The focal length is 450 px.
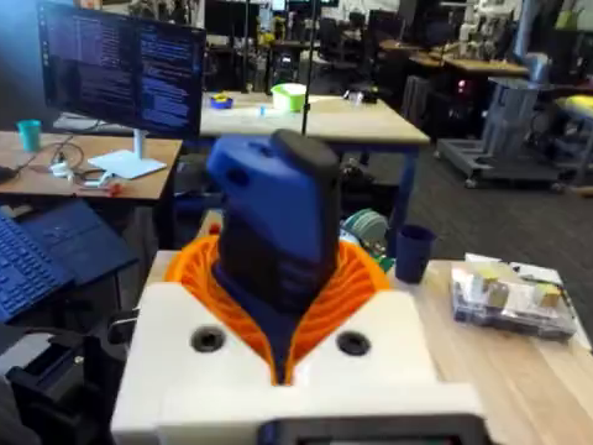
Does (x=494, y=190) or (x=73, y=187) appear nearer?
(x=73, y=187)

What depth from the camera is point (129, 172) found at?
1595 mm

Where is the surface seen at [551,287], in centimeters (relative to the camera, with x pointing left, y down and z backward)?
(-46.0, 11.7, -85.3)

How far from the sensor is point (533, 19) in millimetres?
4367

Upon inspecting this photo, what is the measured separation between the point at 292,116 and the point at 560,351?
1.95 m

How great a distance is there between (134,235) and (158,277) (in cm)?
95.0

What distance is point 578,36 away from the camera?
13.903 ft

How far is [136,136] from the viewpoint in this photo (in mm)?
1665

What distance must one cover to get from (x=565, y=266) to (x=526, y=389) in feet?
8.01

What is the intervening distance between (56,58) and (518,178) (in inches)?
136.12

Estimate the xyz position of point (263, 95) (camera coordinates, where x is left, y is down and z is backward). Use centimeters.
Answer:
(21.7, -83.1, -294.0)

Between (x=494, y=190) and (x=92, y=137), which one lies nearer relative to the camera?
(x=92, y=137)

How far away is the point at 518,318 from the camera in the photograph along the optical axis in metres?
0.81

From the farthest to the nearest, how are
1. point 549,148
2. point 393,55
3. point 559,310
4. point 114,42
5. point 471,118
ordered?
1. point 393,55
2. point 471,118
3. point 549,148
4. point 114,42
5. point 559,310

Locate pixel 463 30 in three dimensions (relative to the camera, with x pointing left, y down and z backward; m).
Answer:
(-1.770, -2.047, -4.898)

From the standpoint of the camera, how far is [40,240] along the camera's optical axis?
937 mm

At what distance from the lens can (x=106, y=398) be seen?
35.0cm

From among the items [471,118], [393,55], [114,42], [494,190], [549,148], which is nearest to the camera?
[114,42]

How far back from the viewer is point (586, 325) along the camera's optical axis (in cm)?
228.2

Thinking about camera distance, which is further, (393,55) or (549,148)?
(393,55)

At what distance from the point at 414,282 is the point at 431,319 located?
110 mm

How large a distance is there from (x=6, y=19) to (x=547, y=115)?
4.48m

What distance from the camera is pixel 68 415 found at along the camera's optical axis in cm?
36.7
